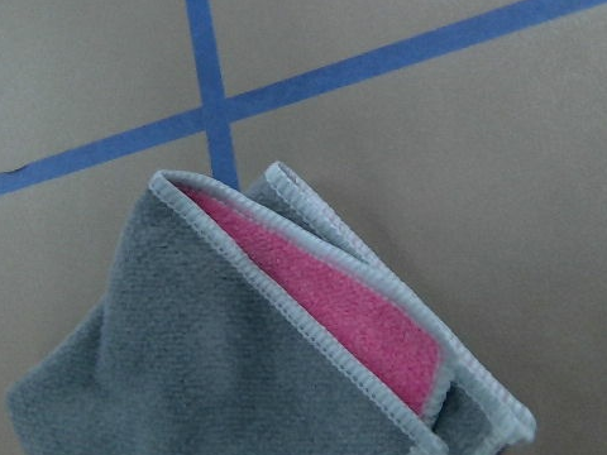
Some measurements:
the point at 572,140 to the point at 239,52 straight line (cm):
12.6
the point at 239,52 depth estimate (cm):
22.7
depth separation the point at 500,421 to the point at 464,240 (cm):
2.6
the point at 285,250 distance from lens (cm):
18.4
